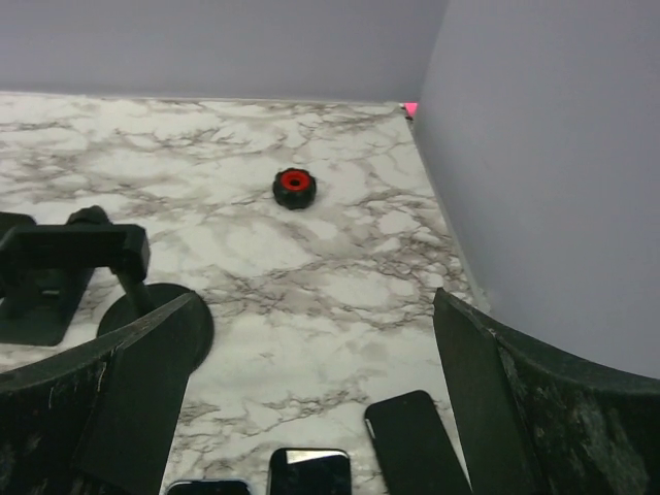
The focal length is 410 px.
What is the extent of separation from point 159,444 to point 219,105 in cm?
63.6

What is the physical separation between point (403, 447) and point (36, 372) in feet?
1.159

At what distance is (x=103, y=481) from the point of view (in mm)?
86

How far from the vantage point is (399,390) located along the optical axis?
0.409m

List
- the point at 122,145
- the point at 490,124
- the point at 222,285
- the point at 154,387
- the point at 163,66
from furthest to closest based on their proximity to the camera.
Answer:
the point at 163,66 → the point at 122,145 → the point at 490,124 → the point at 222,285 → the point at 154,387

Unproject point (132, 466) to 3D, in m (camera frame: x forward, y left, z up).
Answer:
(0.098, 0.049, -0.053)

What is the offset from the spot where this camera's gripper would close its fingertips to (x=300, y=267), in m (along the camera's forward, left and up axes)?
(0.336, 0.032, -0.002)

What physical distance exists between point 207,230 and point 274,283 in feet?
0.372

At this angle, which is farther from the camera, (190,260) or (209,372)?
(190,260)

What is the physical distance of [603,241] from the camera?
0.359 m

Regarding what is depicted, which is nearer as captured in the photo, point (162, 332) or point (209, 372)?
point (162, 332)

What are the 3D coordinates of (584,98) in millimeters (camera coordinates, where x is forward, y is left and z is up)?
(374, -235, 141)

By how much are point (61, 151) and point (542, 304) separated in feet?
2.115

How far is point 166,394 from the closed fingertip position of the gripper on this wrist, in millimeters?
58

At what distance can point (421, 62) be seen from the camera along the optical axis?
685mm

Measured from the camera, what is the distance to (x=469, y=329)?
109mm

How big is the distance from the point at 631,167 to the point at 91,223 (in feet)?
1.334

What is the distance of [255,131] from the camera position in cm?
63.1

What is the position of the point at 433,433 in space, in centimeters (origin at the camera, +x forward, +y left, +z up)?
(38.2, -9.6, -17.4)

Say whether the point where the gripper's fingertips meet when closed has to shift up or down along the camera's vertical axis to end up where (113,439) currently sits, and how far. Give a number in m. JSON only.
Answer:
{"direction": "down", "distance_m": 0.023}

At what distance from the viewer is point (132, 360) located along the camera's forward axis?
99mm

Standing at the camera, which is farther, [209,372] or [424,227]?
[424,227]

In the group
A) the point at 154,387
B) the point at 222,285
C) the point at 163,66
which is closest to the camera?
the point at 154,387

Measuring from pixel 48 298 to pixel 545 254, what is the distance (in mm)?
506

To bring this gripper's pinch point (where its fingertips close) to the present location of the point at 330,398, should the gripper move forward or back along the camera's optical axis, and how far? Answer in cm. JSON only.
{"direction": "forward", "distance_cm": 24.6}

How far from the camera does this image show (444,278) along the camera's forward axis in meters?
0.501

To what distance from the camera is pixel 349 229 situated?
20.89 inches
